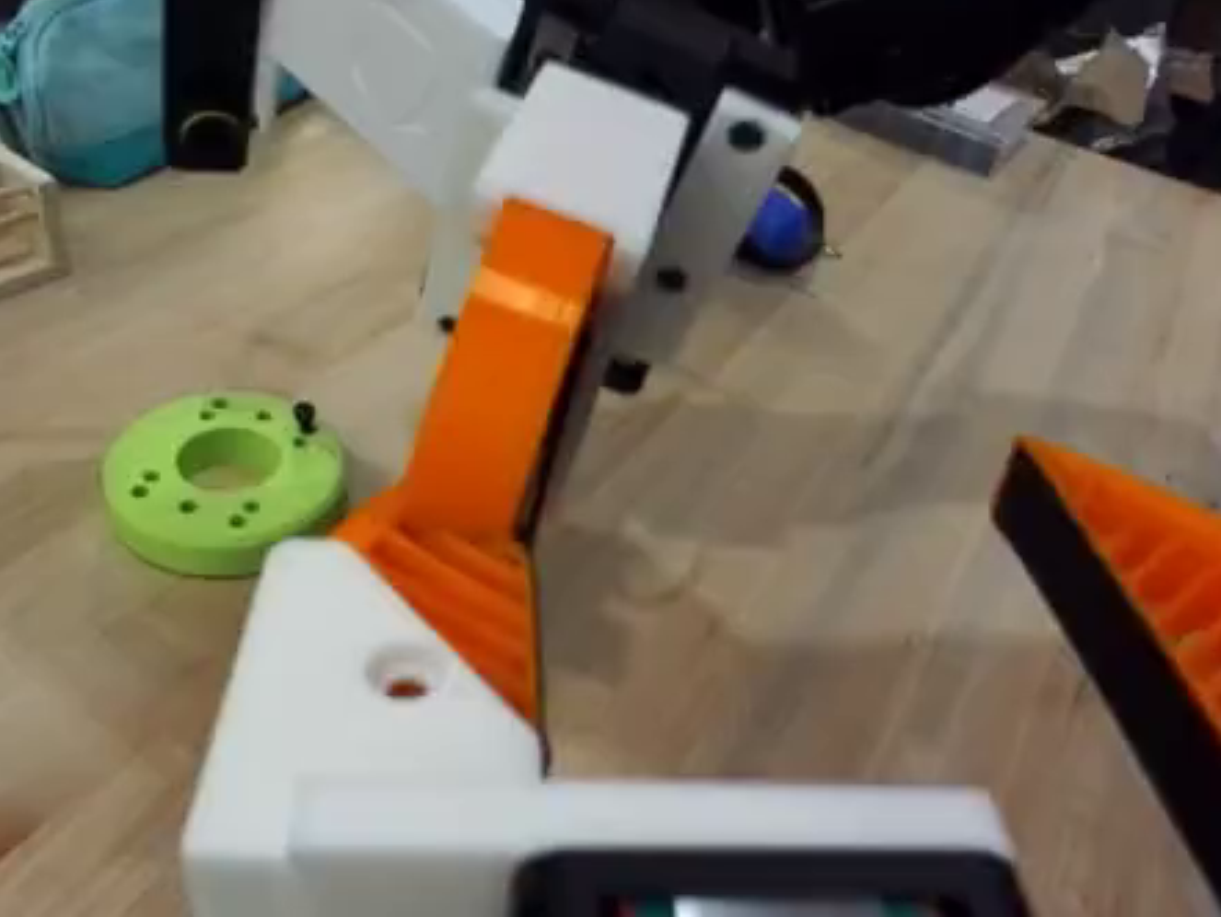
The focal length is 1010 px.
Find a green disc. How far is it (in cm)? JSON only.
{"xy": [219, 473], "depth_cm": 39.6}
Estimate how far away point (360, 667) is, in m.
0.11
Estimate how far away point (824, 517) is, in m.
0.44
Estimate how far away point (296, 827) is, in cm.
8.8
